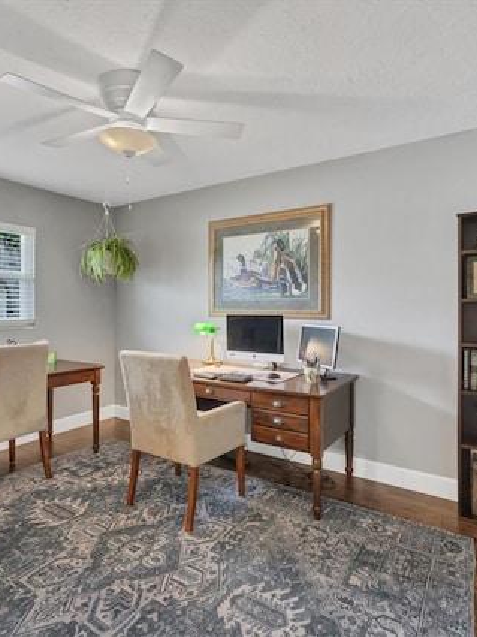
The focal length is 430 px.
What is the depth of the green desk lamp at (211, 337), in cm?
359.6
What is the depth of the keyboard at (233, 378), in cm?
293.6
